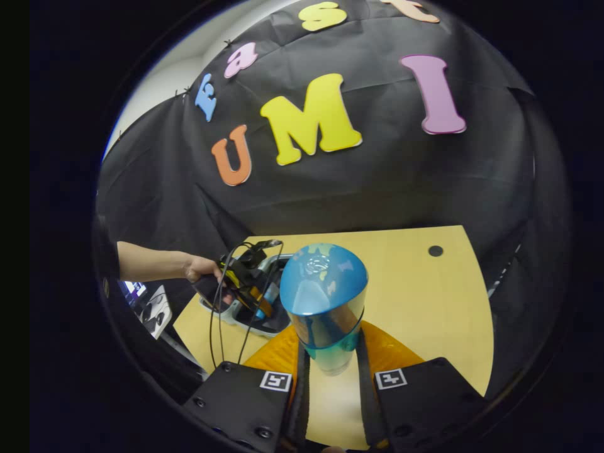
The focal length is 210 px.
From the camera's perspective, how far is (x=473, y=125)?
396 mm

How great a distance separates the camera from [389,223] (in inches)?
29.93

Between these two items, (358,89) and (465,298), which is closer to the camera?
(465,298)

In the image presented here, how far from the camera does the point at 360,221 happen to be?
32.12 inches

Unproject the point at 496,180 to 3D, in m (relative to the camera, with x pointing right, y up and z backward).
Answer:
(0.634, 0.205, -0.448)

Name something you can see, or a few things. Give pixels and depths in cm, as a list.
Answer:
- yellow wooden table (426,302): 42.0 cm

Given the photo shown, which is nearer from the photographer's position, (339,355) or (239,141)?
(339,355)

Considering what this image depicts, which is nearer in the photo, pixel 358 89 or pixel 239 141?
pixel 358 89

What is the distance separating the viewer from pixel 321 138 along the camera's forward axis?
0.678 m

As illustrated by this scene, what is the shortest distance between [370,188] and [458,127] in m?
0.407

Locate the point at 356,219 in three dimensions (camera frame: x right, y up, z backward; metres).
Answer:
(0.220, 0.034, -0.820)

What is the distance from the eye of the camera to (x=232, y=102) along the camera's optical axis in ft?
2.381

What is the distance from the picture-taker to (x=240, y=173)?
0.946 metres

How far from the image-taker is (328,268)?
7.5 cm

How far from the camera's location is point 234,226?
119.2cm

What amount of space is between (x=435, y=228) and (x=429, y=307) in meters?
0.379

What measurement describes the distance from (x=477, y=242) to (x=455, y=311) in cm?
45.6

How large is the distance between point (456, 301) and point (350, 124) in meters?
0.675
